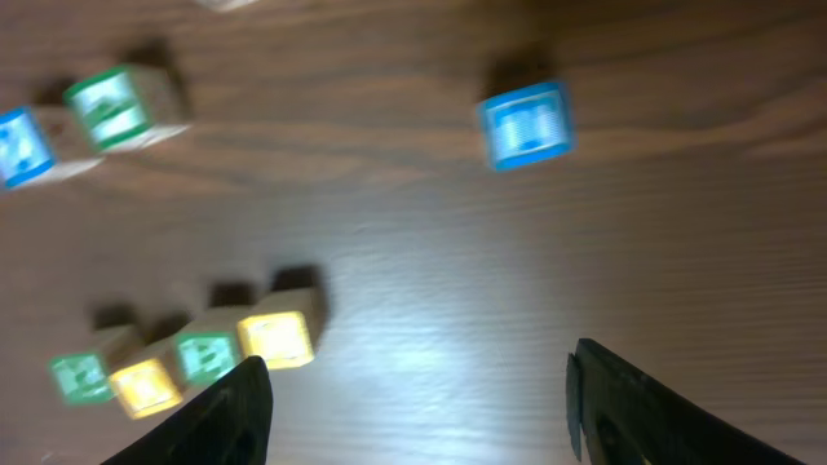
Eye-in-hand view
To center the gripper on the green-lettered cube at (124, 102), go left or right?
left
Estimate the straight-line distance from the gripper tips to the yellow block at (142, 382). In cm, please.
20.2
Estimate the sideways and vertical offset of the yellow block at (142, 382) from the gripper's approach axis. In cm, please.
left by 14.6; down by 9.9
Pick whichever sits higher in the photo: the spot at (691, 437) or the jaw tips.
the jaw tips
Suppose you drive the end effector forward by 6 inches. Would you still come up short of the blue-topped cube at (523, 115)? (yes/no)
no
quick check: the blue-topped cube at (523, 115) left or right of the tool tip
right
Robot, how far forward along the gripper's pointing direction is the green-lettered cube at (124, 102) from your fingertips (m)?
0.120
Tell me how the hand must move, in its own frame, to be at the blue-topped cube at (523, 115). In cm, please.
right by 4.6; up by 4.3; forward by 10.4
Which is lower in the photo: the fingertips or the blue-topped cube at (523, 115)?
the fingertips
